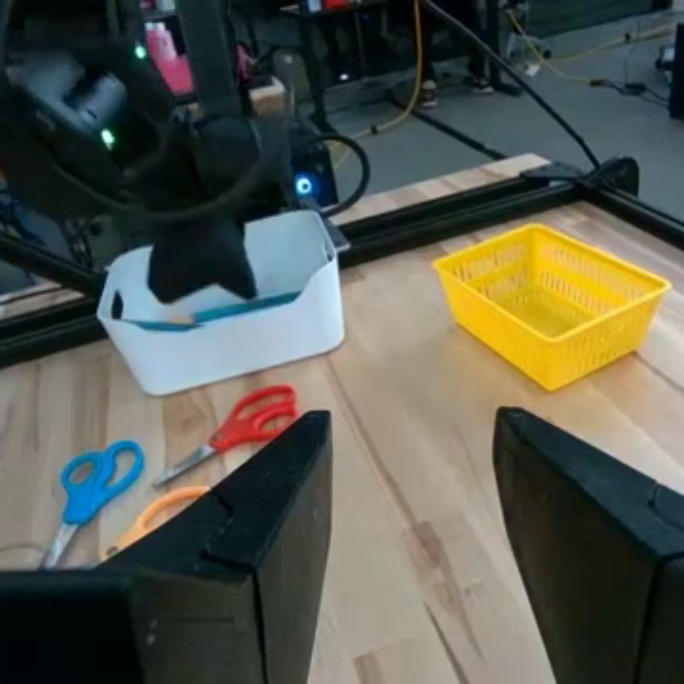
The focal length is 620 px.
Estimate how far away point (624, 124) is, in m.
3.511
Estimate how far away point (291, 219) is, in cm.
59.9
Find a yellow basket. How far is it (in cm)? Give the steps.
Pixel: (553, 303)
Endpoints: (453, 255), (633, 348)
Size in the image = √((633 − 453)² + (348 − 255)²) = 203 px
Real size ≈ 16.3 cm
Distance from the camera = focal length × real size ÷ size in the image = 620 × 16.3 ÷ 203 = 49.8 cm
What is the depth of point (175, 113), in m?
0.393
